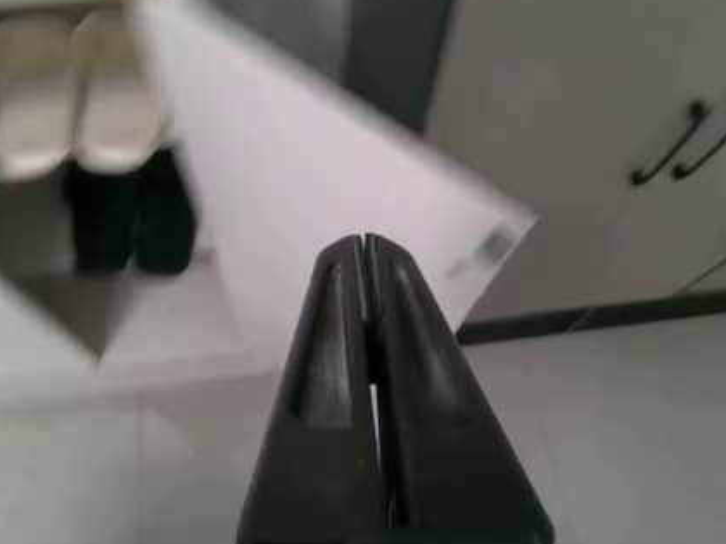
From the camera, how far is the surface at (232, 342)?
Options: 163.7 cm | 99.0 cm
99.0 cm
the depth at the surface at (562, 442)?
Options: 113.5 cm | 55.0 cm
113.5 cm
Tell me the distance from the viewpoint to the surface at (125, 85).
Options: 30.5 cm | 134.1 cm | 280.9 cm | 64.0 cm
64.0 cm
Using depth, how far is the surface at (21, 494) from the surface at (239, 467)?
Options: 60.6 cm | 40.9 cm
40.9 cm
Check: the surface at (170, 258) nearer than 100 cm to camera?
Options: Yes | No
Yes
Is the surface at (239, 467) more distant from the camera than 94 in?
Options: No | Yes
No
